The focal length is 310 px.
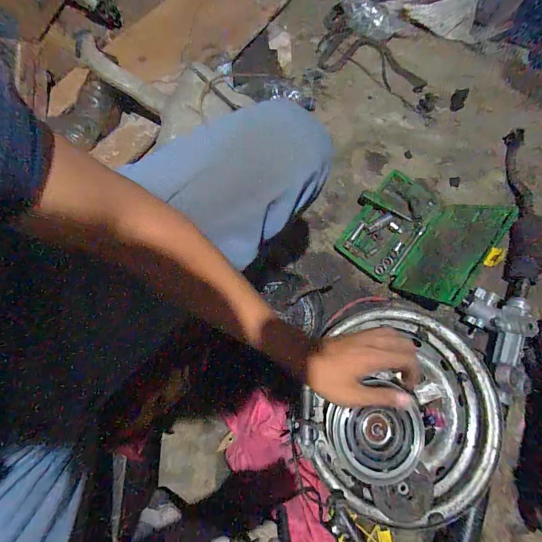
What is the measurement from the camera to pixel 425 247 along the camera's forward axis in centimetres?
74.2

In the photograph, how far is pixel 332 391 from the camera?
1.154 ft

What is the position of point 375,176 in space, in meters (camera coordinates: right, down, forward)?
(0.301, -0.272, 0.876)

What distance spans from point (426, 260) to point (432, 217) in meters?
0.108

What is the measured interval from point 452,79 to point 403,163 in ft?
0.685

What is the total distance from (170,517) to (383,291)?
0.651 m

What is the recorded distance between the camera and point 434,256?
0.735 metres

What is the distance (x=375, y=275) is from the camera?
2.454 ft

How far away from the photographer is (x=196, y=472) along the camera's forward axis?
638mm

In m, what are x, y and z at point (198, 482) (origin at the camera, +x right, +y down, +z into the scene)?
(-0.150, 0.438, 0.633)

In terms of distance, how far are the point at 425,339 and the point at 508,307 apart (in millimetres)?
239

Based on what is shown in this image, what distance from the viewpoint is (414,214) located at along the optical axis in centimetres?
76.3

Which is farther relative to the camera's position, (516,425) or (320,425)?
(516,425)

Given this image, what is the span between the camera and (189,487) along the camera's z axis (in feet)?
2.072

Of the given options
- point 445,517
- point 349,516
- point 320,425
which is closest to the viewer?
point 320,425

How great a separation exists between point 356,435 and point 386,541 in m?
0.453

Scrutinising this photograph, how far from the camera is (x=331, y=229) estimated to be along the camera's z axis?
0.806 metres

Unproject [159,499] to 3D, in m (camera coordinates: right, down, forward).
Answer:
(-0.219, 0.450, 0.600)

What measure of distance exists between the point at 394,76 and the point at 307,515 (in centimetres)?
95.7

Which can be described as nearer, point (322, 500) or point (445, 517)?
point (445, 517)

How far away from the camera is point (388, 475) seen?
1.155 ft

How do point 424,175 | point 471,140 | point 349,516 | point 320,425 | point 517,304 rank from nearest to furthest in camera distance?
point 320,425
point 349,516
point 517,304
point 471,140
point 424,175

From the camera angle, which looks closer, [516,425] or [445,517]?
[445,517]
